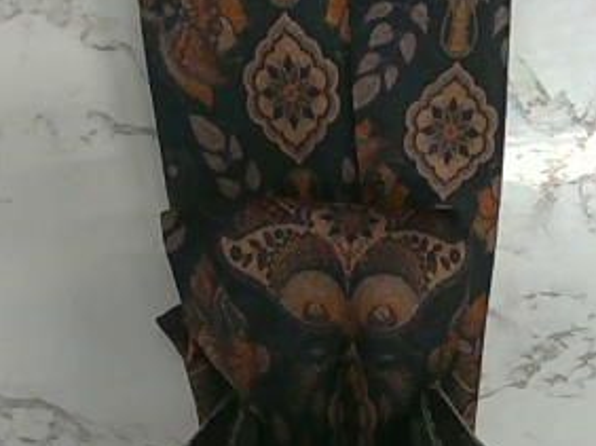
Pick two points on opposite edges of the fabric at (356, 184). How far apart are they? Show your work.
Physical span: about 5.6 cm
Opposite edges: (168, 184), (499, 184)
Span in pixels = 499 - 168 = 331 px
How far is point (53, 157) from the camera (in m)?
0.143
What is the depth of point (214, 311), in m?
0.126
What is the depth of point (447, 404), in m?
0.127
